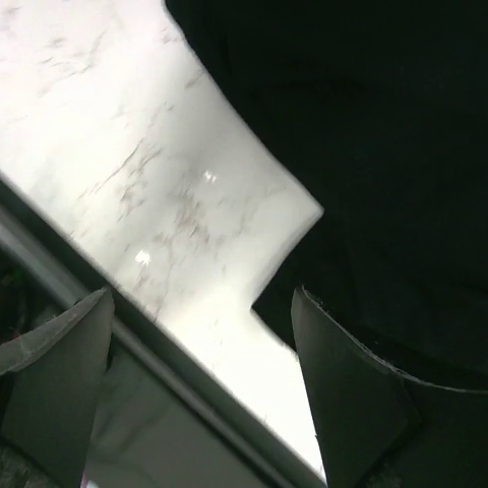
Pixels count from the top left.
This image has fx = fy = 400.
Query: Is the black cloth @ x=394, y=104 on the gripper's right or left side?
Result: right
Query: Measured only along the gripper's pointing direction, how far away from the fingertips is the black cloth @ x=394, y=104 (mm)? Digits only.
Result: 112
